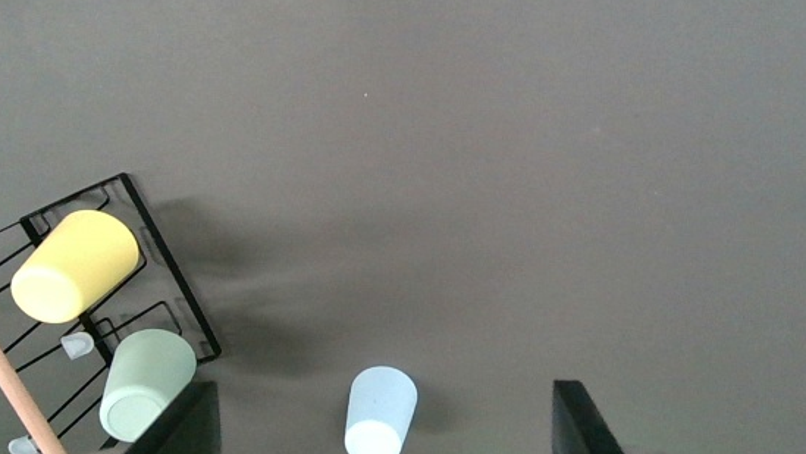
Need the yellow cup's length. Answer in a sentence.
The maximum extent of the yellow cup is roughly 4.2 inches.
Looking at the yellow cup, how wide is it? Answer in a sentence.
The yellow cup is roughly 2.6 inches across.
